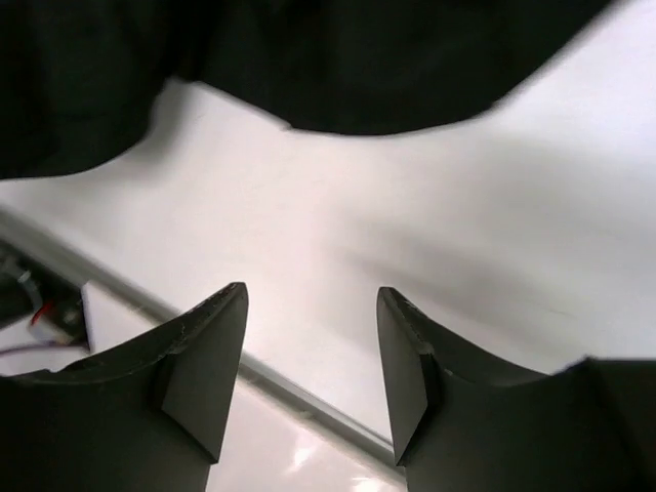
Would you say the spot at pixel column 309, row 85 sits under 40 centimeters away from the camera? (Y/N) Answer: Y.
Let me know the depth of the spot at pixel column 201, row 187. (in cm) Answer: 29.4 centimeters.
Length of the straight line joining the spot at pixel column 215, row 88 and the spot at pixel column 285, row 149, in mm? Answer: 60 millimeters.
